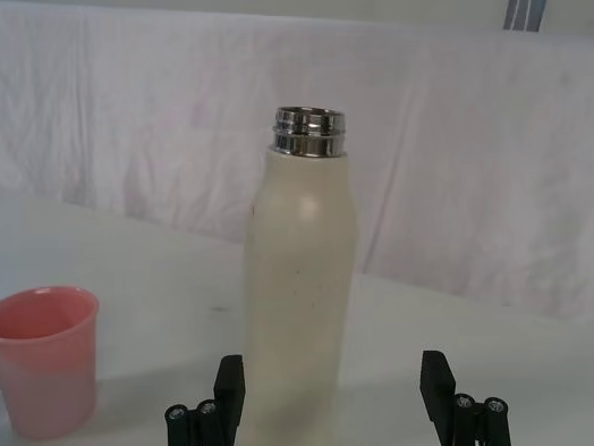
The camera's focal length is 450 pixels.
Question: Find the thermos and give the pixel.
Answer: [298, 285]

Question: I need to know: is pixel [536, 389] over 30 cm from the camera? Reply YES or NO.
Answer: YES.

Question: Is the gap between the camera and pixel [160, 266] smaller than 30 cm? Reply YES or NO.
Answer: NO.

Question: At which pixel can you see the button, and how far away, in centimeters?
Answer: Not in the image.

